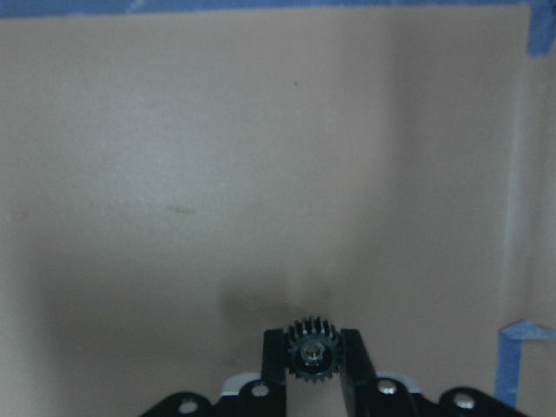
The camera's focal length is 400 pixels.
The point at (349, 228) has a depth from the camera of 15.5cm.
Out of the point at (88, 160) and the point at (268, 393), the one further from the camera is the point at (88, 160).
Between the point at (30, 359) and the point at (255, 16), the lens is nearest to the point at (255, 16).
The additional distance from the camera to the point at (93, 329), beyond the point at (144, 25), is 2.1cm.
Going straight from the point at (88, 160) to the point at (255, 16) covers 8.0cm.
